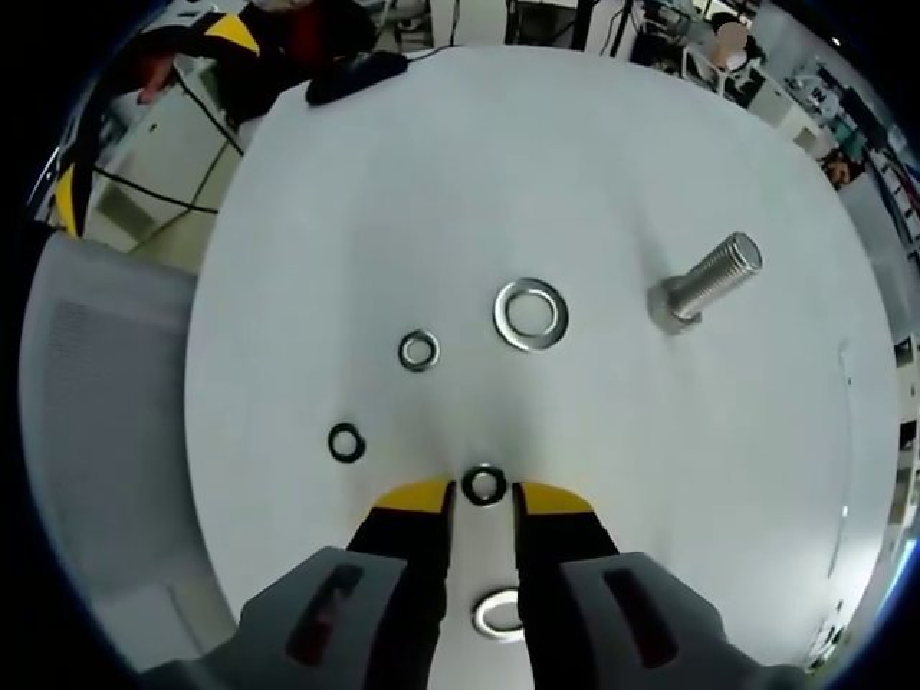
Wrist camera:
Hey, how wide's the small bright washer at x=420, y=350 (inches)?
roughly 0.7 inches
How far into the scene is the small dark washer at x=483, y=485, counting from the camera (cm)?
12.2 centimetres.
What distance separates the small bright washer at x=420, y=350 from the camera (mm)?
Looks like 137 millimetres.
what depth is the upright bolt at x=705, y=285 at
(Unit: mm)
Approximately 101 millimetres.
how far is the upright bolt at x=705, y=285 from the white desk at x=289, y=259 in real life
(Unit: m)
approx 0.216 metres
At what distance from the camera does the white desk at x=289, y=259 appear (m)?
0.152 metres.
